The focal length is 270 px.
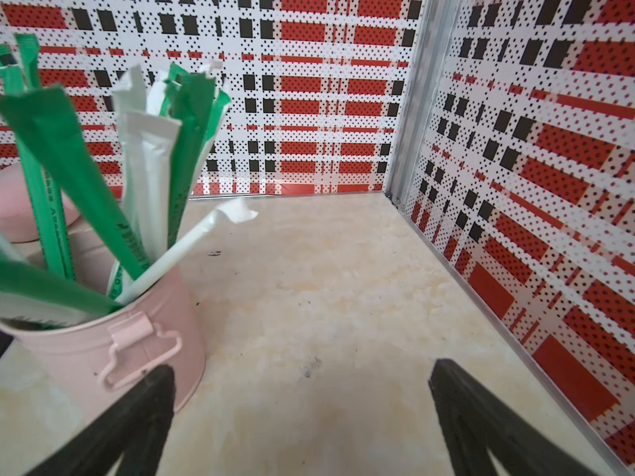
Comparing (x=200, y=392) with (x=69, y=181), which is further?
(x=200, y=392)

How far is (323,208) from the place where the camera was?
1.536 feet

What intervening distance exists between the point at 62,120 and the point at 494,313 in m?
0.458

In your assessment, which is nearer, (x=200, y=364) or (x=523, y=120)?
(x=200, y=364)

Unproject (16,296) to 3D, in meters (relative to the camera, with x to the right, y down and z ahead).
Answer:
(-0.111, 0.020, 0.092)

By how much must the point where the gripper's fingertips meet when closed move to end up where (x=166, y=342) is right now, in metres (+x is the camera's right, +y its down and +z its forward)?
(-0.092, 0.014, 0.071)

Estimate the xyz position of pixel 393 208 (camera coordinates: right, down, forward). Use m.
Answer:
(0.134, -0.050, 0.485)

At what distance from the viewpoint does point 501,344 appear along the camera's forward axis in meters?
0.283

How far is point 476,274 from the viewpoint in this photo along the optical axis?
0.409 m

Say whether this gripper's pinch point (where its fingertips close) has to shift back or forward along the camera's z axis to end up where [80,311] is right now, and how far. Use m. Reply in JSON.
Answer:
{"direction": "forward", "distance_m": 0.024}

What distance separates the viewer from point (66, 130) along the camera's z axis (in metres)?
0.068

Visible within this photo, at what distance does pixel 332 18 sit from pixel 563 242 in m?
0.406

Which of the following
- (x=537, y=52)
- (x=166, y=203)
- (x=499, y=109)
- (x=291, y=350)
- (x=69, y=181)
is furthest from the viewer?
(x=499, y=109)

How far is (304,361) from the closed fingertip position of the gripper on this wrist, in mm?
162

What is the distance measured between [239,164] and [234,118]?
7.8 centimetres

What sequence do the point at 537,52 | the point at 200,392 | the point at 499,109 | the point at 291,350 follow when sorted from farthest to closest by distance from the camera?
the point at 499,109
the point at 537,52
the point at 291,350
the point at 200,392

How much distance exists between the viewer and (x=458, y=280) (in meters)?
0.425

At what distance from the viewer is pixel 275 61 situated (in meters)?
0.420

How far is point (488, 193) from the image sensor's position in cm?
37.5

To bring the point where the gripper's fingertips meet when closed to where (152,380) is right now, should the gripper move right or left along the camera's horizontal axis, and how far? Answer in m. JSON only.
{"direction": "left", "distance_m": 0.047}

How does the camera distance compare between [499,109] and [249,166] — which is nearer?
[499,109]

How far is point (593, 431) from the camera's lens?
0.276 m

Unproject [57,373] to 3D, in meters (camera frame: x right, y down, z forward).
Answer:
(-0.149, 0.072, 0.144)

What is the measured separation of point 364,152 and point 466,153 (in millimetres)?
183

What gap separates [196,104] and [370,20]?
428 mm

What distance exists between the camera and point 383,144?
0.527 metres

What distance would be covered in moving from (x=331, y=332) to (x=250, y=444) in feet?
0.376
